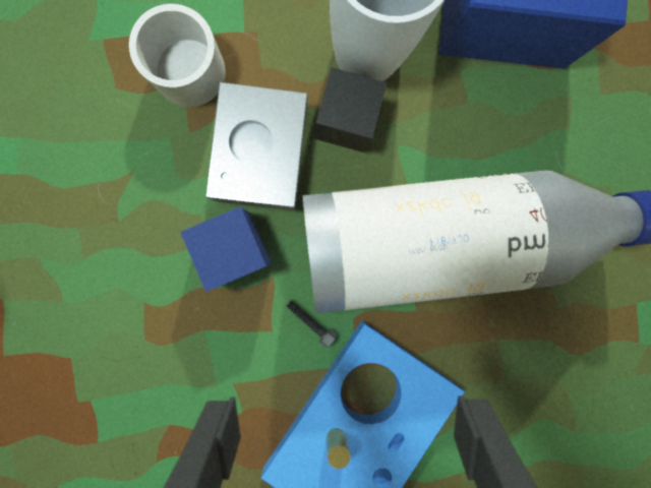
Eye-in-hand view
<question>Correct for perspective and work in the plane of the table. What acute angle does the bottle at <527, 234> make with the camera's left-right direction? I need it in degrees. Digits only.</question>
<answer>6</answer>
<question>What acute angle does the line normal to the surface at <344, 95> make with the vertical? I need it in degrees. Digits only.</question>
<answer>0</answer>
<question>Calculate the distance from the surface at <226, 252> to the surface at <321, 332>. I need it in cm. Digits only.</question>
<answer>7</answer>
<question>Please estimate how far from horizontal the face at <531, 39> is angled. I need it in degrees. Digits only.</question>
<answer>90</answer>
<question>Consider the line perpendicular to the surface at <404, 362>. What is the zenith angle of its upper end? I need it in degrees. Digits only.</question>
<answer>0</answer>
